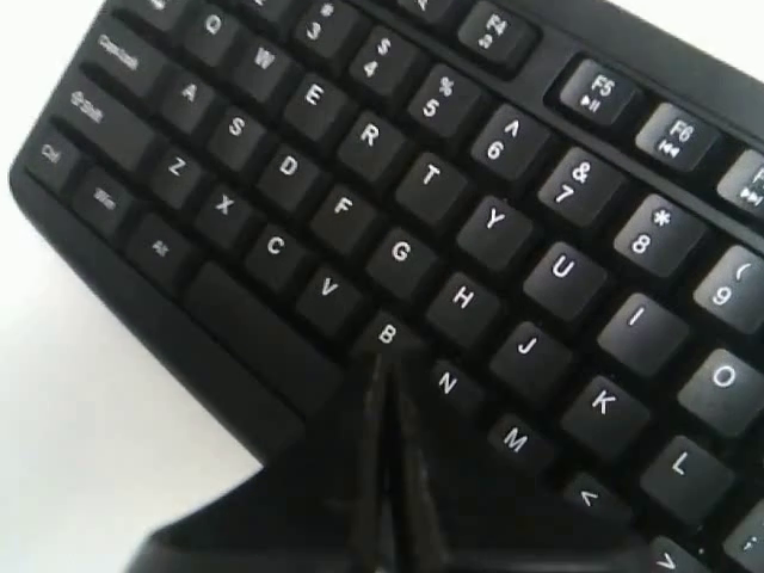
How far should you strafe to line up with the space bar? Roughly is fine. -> left by 3 centimeters
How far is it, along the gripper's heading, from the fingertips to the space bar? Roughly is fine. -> 4 centimeters
